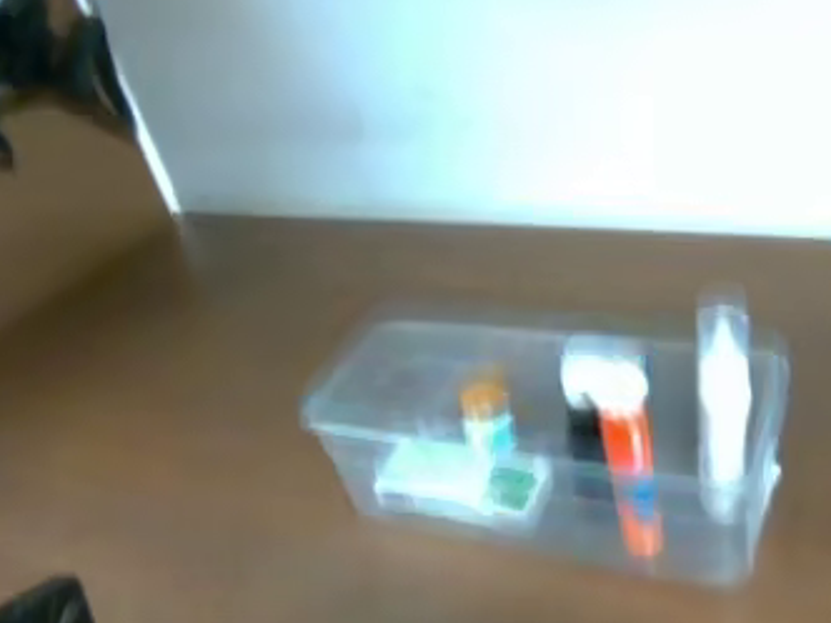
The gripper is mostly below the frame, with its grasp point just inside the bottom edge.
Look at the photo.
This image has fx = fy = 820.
left or right from the fingertips to the white bottle at (724,316) = right
the white bottle at (724,316) forward offset from the jaw tips along the gripper's axis (inches) = 14.9
